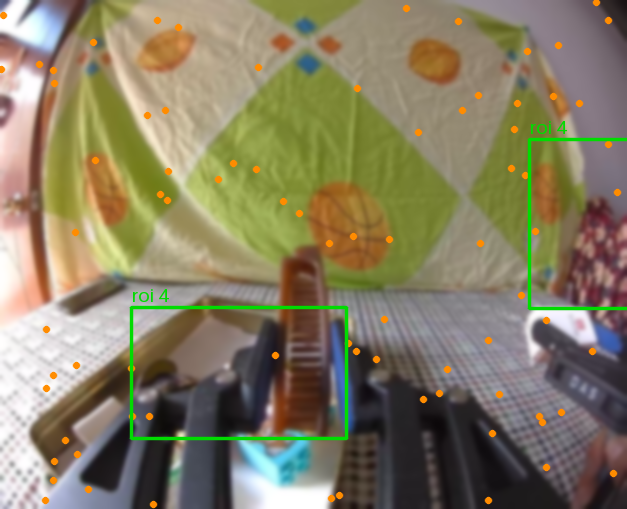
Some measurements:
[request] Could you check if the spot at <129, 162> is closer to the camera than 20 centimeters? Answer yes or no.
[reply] no
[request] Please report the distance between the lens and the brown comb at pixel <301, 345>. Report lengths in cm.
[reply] 11.0 centimeters
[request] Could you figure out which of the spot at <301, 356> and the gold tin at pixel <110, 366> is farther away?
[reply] the gold tin at pixel <110, 366>
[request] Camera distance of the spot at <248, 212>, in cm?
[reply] 45.1 centimeters
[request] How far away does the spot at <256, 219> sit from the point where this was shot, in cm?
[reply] 45.7 centimeters
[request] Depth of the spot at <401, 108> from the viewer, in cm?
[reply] 41.5 centimeters
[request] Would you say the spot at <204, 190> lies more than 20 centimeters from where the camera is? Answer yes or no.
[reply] yes
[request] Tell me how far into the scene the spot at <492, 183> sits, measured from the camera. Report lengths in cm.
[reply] 45.4 centimeters
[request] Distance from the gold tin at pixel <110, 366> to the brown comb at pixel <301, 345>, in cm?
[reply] 18.2 centimeters
